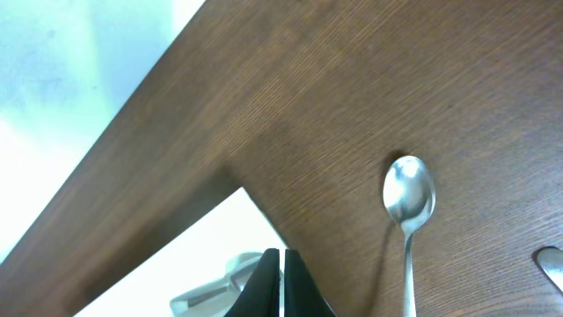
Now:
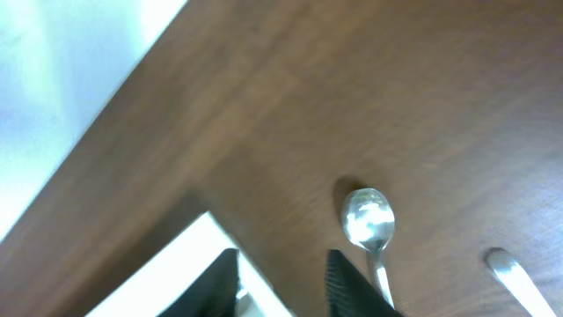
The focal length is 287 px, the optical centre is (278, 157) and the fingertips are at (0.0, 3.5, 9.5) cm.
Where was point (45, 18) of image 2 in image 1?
out of view
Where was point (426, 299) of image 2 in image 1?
[462, 292]
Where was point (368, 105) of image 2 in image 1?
[416, 83]
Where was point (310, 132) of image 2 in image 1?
[353, 110]
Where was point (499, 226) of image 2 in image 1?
[555, 223]
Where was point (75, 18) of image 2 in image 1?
out of view
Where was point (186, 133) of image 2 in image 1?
[224, 106]
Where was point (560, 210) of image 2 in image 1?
out of view
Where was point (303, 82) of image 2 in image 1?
[348, 57]
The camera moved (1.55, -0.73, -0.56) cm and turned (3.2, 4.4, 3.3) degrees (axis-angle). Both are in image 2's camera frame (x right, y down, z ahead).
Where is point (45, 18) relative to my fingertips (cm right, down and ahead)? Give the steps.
In image 1: out of view, so can't triangulate
Depth by eye ≈ 21.6 cm
Right of the camera ≈ -17.8 cm
Down from the camera ≈ -10.6 cm
Offset = (right, down, depth) - fingertips = (-17.8, -10.6, 21.6) - (0.0, 3.5, 9.5) = (-17.8, -14.1, 12.1) cm
Between the fingers? no
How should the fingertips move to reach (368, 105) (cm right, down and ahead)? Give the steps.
In image 1: (416, 83)
Lens distortion: small, but the parallax is too slight for a reliable depth
Depth by eye ≈ 25.9 cm
Right of the camera = (x - centre x) · depth / focal length = (368 - 278) · 25.9 / 287 = 8.1 cm
Down from the camera = (y - centre y) · depth / focal length = (105 - 157) · 25.9 / 287 = -4.7 cm
Offset = (right, down, depth) - fingertips = (8.1, -4.7, 25.9) - (0.0, 3.5, 9.5) = (8.1, -8.2, 16.4) cm
Between the fingers? no
